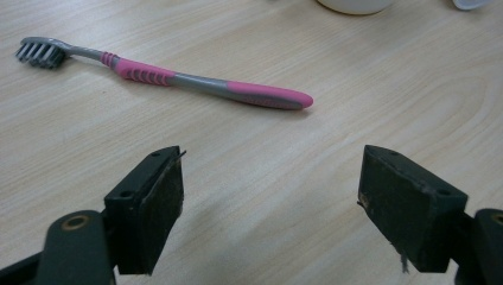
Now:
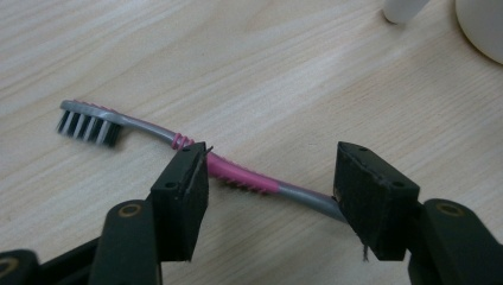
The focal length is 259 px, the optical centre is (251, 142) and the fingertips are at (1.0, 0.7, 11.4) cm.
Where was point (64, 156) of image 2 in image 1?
[18, 78]
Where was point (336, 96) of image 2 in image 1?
[227, 35]
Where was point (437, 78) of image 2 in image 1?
[300, 23]
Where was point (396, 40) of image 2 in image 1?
[271, 5]
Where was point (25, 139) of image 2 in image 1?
out of view
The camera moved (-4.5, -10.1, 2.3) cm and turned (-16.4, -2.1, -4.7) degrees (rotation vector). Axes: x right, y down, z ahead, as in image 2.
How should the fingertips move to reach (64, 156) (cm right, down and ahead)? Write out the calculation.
Match in image 1: (18, 78)
Lens distortion: small
Without the rotation = (18, 78) rotated by (16.4, 2.1, 4.7) degrees = (15, -27)
Disparity in y = -27 - 156 = -183 px
Pixels from centre = -27 - 142 = -169 px
Depth = (focal length * move down - pixels from centre * move ahead) / disparity = (259 * (-10.1) - (-169) * 2.3) / (-183) = (-2615.9 - (-388.7)) / (-183) = -2227.2 / (-183) = 12.2 cm
Right of the camera = (x - centre x) * depth / focal length = (64 - 251) * 12.2 / 259 = -8.8 cm
Down from the camera = (y - centre y) * depth / focal length = (156 - 142) * 12.2 / 259 = 0.7 cm
From the fingertips = (right, down, depth) - fingertips = (-8.8, 0.7, 12.2) - (1.0, 0.7, 11.4) = (-9.8, 0.0, 0.8) cm
Would the fingertips close on that exact spot? no
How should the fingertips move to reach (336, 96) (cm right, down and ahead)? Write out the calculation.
Match in image 1: (227, 35)
Lens distortion: small
Without the rotation = (227, 35) rotated by (16.4, 2.1, 4.7) degrees = (247, -68)
Disparity in y = -68 - 96 = -164 px
Pixels from centre = -68 - 142 = -210 px
Depth = (focal length * move down - pixels from centre * move ahead) / disparity = (259 * (-10.1) - (-210) * 2.3) / (-164) = (-2615.9 - (-483)) / (-164) = -2132.9 / (-164) = 13.0 cm
Right of the camera = (x - centre x) * depth / focal length = (336 - 251) * 13.0 / 259 = 4.3 cm
Down from the camera = (y - centre y) * depth / focal length = (96 - 142) * 13.0 / 259 = -2.3 cm
From the fingertips = (right, down, depth) - fingertips = (4.3, -2.3, 13.0) - (1.0, 0.7, 11.4) = (3.3, -3.0, 1.6) cm
Would the fingertips close on that exact spot? no
